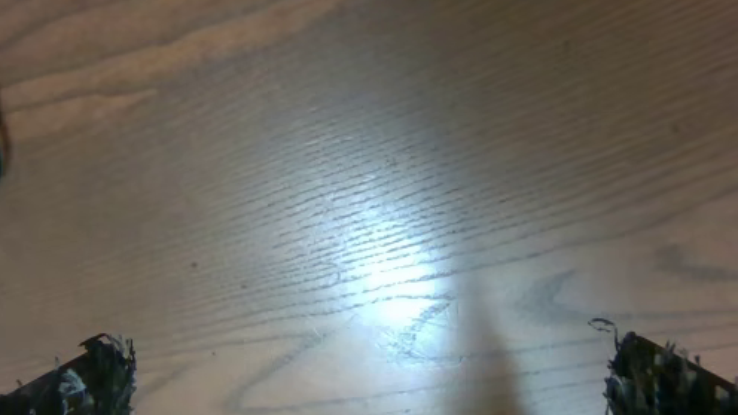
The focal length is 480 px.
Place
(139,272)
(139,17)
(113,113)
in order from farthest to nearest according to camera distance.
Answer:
(139,272)
(113,113)
(139,17)

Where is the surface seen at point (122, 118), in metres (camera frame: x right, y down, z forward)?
(-0.138, -0.050, 0.267)

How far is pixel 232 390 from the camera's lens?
1.151ft

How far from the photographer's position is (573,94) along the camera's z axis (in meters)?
0.246

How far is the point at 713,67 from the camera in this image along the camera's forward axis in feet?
0.777

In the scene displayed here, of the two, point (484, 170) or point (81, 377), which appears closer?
point (81, 377)

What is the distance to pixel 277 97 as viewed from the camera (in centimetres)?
25.7

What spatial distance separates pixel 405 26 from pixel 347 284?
0.513 feet

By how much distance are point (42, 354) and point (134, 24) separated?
0.259m

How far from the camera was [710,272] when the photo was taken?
0.284 m

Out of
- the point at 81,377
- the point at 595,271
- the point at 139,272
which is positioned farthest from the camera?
the point at 139,272

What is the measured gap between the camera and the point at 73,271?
12.38 inches

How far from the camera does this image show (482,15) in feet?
0.765

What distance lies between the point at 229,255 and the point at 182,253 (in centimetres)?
3.1

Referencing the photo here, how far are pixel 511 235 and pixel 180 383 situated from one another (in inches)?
10.17

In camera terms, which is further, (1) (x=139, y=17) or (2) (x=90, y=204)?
(2) (x=90, y=204)

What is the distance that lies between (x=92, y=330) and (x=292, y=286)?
15.4 cm

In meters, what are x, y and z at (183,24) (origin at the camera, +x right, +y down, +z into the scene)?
(-0.094, -0.093, 0.243)

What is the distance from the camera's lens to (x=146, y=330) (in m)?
0.332

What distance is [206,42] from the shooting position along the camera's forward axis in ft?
0.809

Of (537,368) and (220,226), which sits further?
(537,368)

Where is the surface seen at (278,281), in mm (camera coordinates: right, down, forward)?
(-58, 48, 307)

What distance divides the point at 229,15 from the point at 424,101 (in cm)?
10.8
